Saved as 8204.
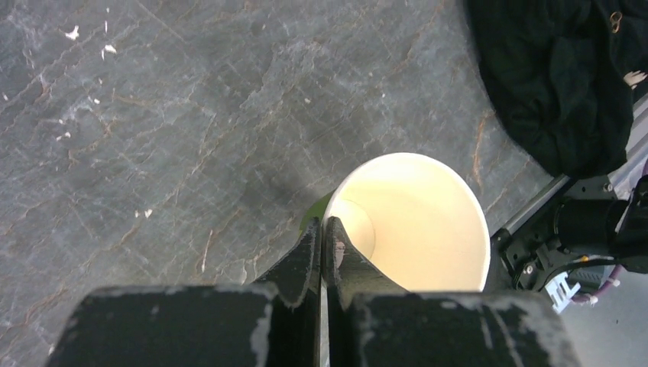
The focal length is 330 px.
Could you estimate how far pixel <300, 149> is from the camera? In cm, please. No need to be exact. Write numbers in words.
thirty centimetres

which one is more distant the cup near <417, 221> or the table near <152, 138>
the table

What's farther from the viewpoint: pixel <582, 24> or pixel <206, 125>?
pixel <582, 24>

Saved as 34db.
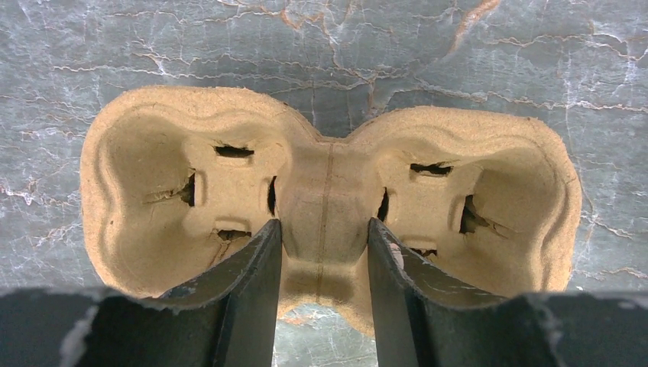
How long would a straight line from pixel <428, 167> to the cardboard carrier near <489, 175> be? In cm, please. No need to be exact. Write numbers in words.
three centimetres

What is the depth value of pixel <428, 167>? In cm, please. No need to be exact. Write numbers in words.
seventeen centimetres

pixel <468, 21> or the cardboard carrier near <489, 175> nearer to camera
the cardboard carrier near <489, 175>

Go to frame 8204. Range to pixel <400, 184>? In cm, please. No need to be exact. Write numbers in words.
nineteen centimetres

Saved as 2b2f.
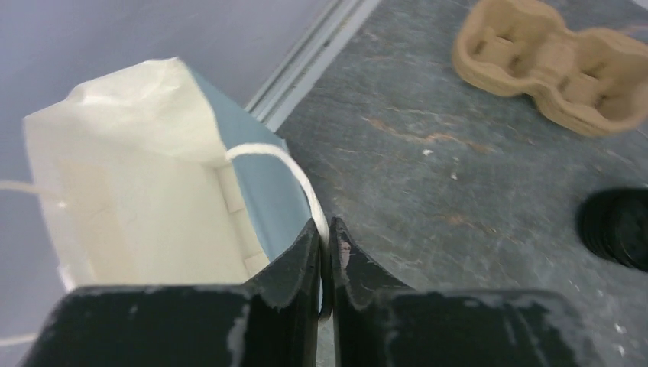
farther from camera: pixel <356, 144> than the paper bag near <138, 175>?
yes

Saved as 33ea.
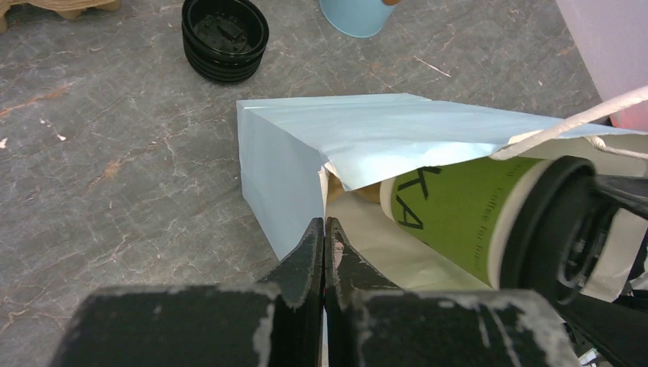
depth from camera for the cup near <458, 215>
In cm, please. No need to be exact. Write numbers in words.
eighteen centimetres

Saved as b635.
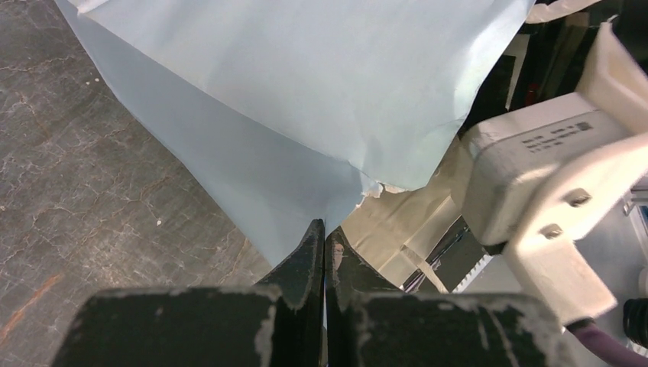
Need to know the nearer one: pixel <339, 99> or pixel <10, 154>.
pixel <339, 99>

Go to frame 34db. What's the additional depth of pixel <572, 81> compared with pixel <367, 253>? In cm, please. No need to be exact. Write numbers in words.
six centimetres

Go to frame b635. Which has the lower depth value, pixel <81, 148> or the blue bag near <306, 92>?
the blue bag near <306, 92>

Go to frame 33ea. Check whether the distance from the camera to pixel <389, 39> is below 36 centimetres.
no

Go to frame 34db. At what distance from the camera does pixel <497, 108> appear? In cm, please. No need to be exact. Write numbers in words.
twenty-one centimetres

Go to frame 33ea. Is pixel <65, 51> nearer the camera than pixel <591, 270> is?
no

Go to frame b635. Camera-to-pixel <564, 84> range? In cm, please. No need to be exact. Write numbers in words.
thirteen centimetres

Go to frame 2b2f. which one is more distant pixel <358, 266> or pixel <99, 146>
pixel <99, 146>

